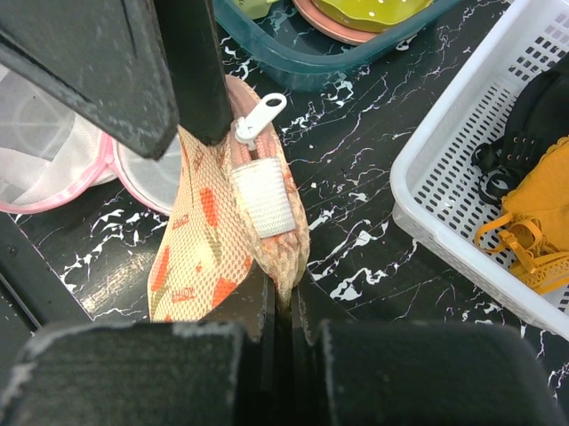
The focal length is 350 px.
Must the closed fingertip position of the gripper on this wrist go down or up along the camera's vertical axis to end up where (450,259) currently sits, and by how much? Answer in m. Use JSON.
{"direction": "down", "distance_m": 0.025}

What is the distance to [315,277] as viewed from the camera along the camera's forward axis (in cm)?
11.1

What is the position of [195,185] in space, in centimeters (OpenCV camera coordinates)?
(-5.1, -1.7, 19.0)

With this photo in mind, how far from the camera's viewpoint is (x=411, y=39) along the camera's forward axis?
1.555ft

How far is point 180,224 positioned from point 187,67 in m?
0.12

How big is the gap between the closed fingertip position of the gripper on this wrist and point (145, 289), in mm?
238

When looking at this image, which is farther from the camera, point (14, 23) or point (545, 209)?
point (545, 209)

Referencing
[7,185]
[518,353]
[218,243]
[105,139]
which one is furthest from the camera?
[105,139]

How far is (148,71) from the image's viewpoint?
0.241ft

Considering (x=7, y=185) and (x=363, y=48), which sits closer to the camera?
(x=7, y=185)

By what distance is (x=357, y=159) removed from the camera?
0.41m

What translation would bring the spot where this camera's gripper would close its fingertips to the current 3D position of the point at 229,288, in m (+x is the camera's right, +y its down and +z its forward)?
(-0.026, 0.015, 0.016)

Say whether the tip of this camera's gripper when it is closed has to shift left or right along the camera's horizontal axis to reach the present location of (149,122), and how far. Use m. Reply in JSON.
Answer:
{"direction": "left", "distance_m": 0.029}

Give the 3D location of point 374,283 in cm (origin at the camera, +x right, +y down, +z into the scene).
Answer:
(9.1, 7.0, 36.5)

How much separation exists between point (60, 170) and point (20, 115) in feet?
0.29

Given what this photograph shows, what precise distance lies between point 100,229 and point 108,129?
1.020 feet

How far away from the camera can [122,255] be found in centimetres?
34.3

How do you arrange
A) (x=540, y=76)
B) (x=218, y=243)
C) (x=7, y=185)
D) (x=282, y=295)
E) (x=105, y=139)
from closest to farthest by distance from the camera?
(x=282, y=295), (x=218, y=243), (x=7, y=185), (x=105, y=139), (x=540, y=76)

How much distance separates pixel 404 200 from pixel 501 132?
255mm

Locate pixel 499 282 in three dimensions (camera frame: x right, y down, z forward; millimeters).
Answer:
(164, 51, 268)

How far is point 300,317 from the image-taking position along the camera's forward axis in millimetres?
86

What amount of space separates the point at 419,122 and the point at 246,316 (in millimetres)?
419

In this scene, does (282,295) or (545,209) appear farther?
(545,209)

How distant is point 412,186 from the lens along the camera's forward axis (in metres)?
0.39

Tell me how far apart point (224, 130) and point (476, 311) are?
0.36 m

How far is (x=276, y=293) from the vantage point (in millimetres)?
106

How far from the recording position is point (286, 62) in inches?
13.39
